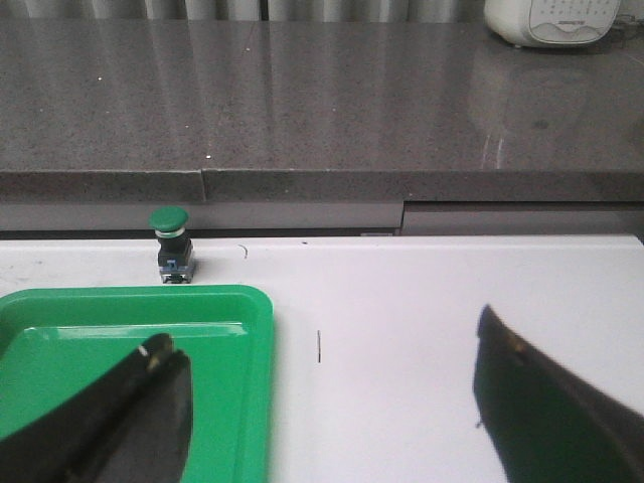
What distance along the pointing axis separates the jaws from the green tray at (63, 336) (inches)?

~11.7 in.

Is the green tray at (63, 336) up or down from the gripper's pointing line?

Down.

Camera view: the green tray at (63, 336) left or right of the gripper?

Left.

